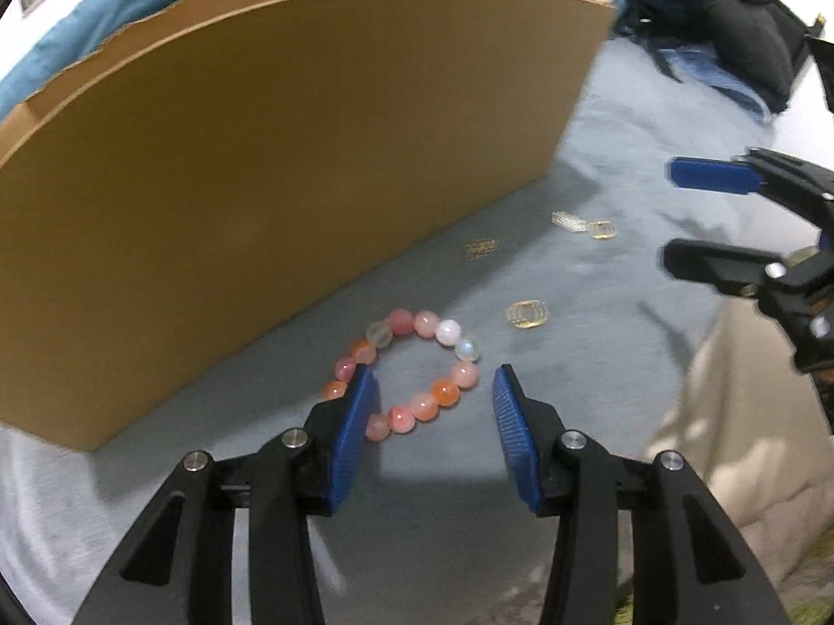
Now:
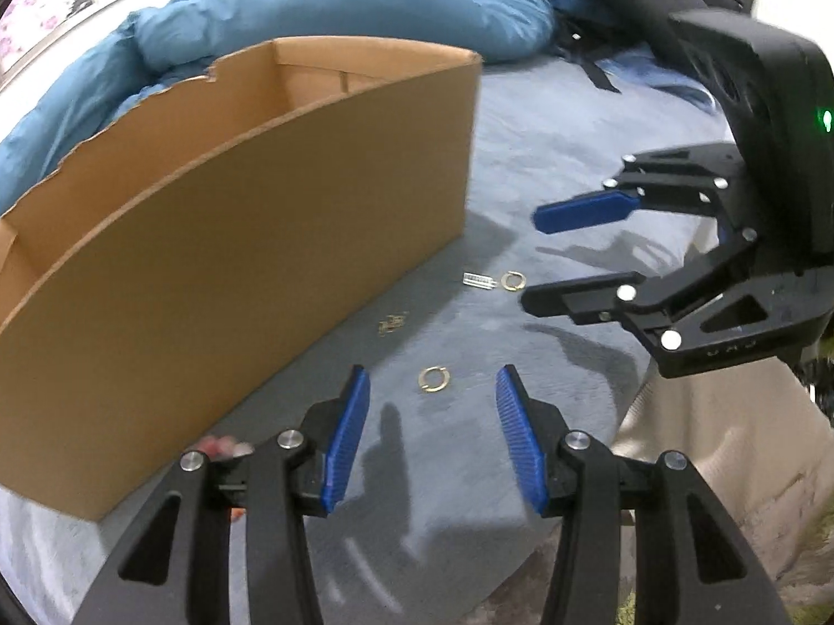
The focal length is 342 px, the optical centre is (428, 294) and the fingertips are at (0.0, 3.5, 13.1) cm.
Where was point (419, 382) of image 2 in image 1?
[508, 317]
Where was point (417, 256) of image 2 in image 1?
[503, 187]
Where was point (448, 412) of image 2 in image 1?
[539, 352]
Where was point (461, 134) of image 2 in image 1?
[577, 71]
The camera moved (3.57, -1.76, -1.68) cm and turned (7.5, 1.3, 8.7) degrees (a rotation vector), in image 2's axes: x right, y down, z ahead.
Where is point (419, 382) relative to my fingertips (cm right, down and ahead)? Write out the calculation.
Same point in image 1: (508, 317)
Lens distortion: small
Without the rotation = (508, 317) rotated by (-7.5, -1.3, -8.7) degrees = (507, 350)
Shift in x = 507 - 419 = 88 px
Pixels from centre = 507 - 428 = 79 px
Depth = (focal length * move right - pixels from centre * move ahead) / shift = (342 * 3.57 - 79 * (-1.68)) / 88 = (1220.94 - (-132.72)) / 88 = 1353.66 / 88 = 15.4 cm
Right of the camera = (x - centre x) * depth / focal length = (419 - 428) * 15.4 / 342 = -0.4 cm
Down from the camera = (y - centre y) * depth / focal length = (382 - 294) * 15.4 / 342 = 4.0 cm
From the fingertips = (right, down, depth) - fingertips = (-0.4, 4.0, 15.4) - (0.0, 3.5, 13.1) = (-0.4, 0.5, 2.3) cm
Between the fingers? no
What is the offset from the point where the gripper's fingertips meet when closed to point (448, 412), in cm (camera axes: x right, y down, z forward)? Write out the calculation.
Same point in image 1: (539, 352)
Lens distortion: small
Without the rotation = (539, 352) rotated by (-7.5, -1.3, -8.7) degrees = (545, 381)
Shift in x = 545 - 448 = 97 px
Pixels from centre = 545 - 428 = 117 px
Depth = (focal length * move right - pixels from centre * move ahead) / shift = (342 * 3.57 - 117 * (-1.68)) / 97 = (1220.94 - (-196.56)) / 97 = 1417.5 / 97 = 14.6 cm
Right of the camera: about 0.9 cm
Down from the camera: about 5.3 cm
From the fingertips = (right, down, depth) - fingertips = (0.9, 5.3, 14.6) - (0.0, 3.5, 13.1) = (0.9, 1.8, 1.5) cm
Between the fingers? no
